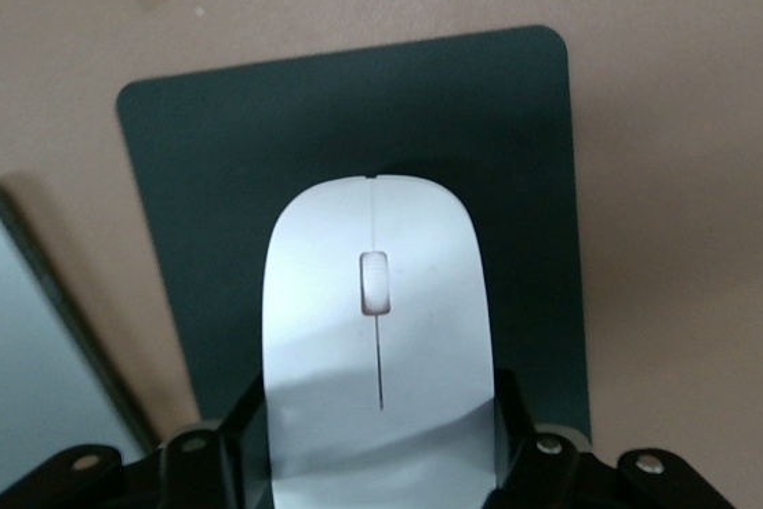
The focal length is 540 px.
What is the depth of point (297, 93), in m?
0.19
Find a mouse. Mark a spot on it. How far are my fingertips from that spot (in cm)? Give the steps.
Where the fingertips would meet: at (387, 392), depth: about 16.4 cm
Mouse: at (378, 351), depth: about 13.2 cm
Forward = object depth - fingertip depth = 13.2 - 16.4 = -3.2 cm
Right of the fingertips: about 0.0 cm
Down from the fingertips: about -2.3 cm
Distance = sqrt(forward^2 + right^2 + down^2) = sqrt((-3.2)^2 + 0.0^2 + (-2.3)^2) = 3.9 cm
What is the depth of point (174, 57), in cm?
19.0
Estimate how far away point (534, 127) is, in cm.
19.3
